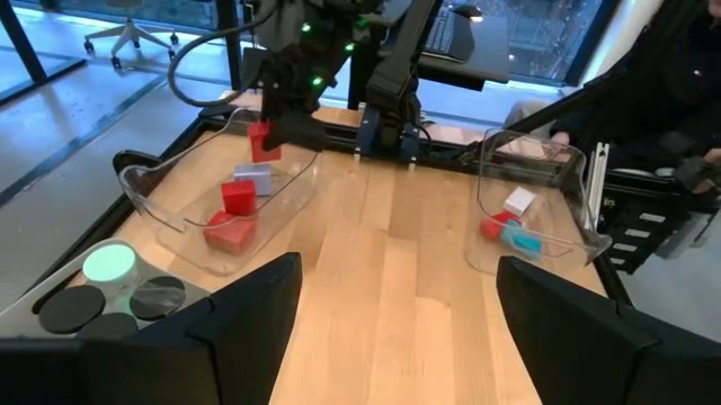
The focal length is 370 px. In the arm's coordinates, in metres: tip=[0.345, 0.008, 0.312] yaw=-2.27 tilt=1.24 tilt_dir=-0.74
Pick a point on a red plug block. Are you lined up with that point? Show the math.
Red plug block: at (229, 237)
Going straight down, the gripper lands: below the image
Offset right in the image ≈ -0.156 m
Offset up in the image ≈ 0.278 m
Image right, in the arm's axes = (cos(yaw), sin(yaw)) = (cos(-2.27), sin(-2.27)) = (-0.644, -0.765)
Image up, in the arm's axes = (-sin(yaw), cos(yaw)) = (0.765, -0.644)
Move = offset right * image right + offset up * image up = -0.156 * (-0.644, -0.765) + 0.278 * (0.765, -0.644) = (0.313, -0.060) m
Target = tip + move = (0.345, 0.008) + (0.313, -0.060) = (0.658, -0.052) m
Distance to move = sqrt(0.313^2 + (-0.060)^2) = 0.319 m
Lined up (within 0.02 m)? 0.319 >= 0.02, so no
